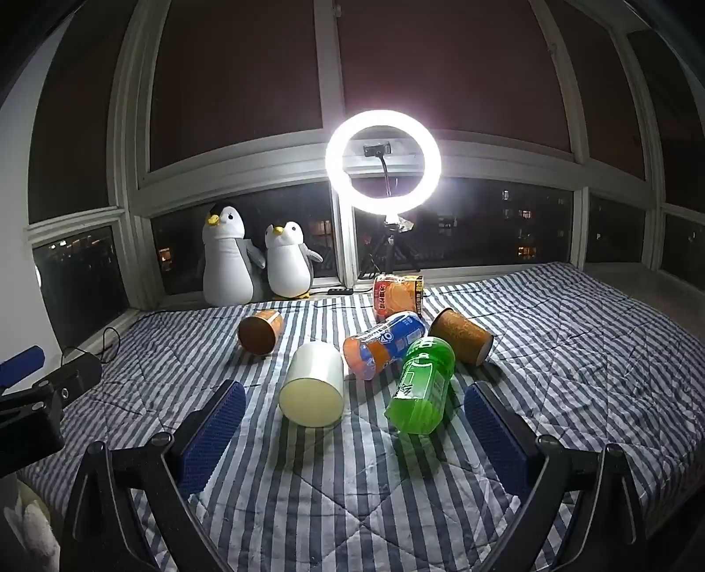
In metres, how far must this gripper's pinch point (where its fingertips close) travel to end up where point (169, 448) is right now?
0.09

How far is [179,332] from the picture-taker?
56.9 centimetres

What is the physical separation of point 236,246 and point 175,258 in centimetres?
33.7

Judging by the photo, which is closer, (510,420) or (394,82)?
(510,420)

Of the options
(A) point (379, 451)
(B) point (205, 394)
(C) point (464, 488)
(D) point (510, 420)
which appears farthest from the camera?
(B) point (205, 394)

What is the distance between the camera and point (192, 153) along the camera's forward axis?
2.094ft

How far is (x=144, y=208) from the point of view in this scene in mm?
665

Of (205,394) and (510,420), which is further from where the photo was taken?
(205,394)

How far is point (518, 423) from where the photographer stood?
0.07 m

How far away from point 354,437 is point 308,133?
28.25 inches

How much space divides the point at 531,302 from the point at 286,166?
72.0cm

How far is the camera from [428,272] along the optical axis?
824 mm

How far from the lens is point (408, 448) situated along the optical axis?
262 millimetres

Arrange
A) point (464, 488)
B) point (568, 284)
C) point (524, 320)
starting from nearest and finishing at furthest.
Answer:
1. point (464, 488)
2. point (524, 320)
3. point (568, 284)

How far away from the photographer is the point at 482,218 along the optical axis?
0.79 meters

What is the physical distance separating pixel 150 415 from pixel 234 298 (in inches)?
16.93

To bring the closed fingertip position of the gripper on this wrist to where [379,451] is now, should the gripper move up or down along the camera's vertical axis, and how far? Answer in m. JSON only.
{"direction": "down", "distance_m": 0.122}

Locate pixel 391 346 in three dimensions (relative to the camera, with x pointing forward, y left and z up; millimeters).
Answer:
(382, -54, -59)

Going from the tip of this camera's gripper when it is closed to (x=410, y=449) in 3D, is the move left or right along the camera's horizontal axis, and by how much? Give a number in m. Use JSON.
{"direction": "right", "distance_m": 0.060}

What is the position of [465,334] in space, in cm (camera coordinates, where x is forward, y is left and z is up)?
(37.3, -16.3, -4.4)

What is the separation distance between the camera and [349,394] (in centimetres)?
35.8

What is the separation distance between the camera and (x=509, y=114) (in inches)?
24.66

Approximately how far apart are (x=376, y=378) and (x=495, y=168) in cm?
72.7

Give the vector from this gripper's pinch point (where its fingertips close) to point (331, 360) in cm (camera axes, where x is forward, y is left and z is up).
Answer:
(20.5, 2.9, -3.4)

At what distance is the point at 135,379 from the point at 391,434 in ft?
1.56

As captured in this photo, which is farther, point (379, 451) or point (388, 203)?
point (388, 203)

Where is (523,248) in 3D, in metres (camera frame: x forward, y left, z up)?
(0.831, -0.615, 0.202)
